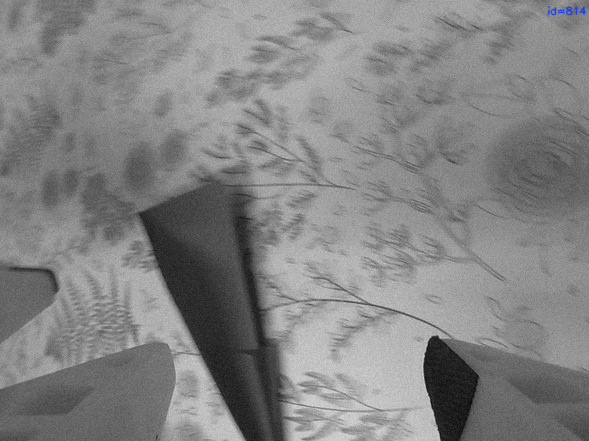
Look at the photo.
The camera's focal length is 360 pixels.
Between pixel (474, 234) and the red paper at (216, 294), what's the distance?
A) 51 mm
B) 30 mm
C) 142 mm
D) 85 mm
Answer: C) 142 mm
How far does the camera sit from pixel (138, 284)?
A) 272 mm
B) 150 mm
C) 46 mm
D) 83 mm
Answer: A) 272 mm
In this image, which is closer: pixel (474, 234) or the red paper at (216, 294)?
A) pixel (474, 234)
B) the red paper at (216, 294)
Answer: A) pixel (474, 234)
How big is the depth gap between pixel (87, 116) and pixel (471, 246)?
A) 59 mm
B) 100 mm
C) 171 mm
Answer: C) 171 mm
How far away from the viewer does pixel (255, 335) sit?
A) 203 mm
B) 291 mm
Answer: A) 203 mm
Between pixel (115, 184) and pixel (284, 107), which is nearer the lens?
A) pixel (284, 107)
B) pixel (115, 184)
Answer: A) pixel (284, 107)
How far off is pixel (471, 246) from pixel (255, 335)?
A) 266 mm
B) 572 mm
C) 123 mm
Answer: C) 123 mm
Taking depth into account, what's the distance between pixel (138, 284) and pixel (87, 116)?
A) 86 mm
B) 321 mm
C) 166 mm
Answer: C) 166 mm
